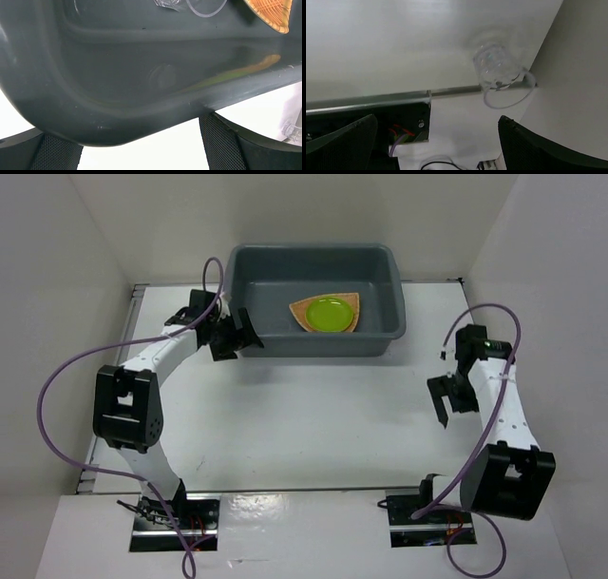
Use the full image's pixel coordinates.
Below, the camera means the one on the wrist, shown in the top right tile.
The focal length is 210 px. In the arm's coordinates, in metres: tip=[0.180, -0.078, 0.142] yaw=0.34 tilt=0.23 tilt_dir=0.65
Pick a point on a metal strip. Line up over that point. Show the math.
Metal strip: pixel (451, 92)
Where the gripper would land: (415, 27)
Offset right in the picture ≈ 0.046 m
Offset up in the picture ≈ -0.118 m
Picture right, in the arm's axes = (cos(yaw), sin(yaw)) = (cos(0.34), sin(0.34)) = (0.943, 0.333)
Picture up, in the arm's axes = (-sin(yaw), cos(yaw)) = (-0.333, 0.943)
Move = offset right × picture right + offset up × picture up = 0.046 × (0.943, 0.333) + (-0.118) × (-0.333, 0.943) = (0.083, -0.096) m
Goal = tip + move = (0.180, -0.078) + (0.083, -0.096) = (0.263, -0.174) m
Distance to move = √(0.083² + (-0.096)²) = 0.127 m
Lined up to begin with (within 0.02 m)? 0.127 ≥ 0.02, so no
